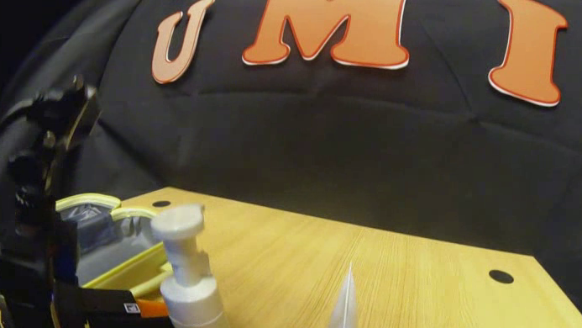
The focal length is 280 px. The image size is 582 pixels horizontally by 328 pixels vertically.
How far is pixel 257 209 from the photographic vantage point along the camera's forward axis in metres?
0.648

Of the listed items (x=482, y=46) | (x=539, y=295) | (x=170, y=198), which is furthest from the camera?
(x=170, y=198)

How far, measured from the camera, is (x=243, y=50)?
575mm

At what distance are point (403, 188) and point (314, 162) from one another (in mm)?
197

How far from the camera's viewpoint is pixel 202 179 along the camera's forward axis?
72.4cm

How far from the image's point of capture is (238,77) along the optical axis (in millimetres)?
595

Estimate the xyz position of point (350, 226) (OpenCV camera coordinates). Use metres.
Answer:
(0.131, 0.156, 0.567)

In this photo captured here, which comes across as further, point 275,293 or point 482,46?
point 482,46

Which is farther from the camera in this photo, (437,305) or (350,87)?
(350,87)

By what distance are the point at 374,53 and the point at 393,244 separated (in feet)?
1.411

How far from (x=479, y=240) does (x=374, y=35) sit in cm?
54.4

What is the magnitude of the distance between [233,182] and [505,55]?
691 mm

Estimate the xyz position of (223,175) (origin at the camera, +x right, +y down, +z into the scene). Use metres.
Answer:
(-0.176, 0.026, 0.689)

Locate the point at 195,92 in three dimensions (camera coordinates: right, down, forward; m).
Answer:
(-0.258, -0.220, 0.654)

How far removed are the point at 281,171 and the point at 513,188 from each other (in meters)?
0.506

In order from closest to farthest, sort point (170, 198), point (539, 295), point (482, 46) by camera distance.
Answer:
point (539, 295) < point (482, 46) < point (170, 198)

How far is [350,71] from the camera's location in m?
0.488

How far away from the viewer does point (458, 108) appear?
1.374 ft

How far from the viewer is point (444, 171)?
0.460 metres

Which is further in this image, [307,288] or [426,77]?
[426,77]

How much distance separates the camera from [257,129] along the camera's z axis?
60.9cm

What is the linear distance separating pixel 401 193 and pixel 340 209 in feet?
0.474

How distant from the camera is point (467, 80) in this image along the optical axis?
1.311 feet
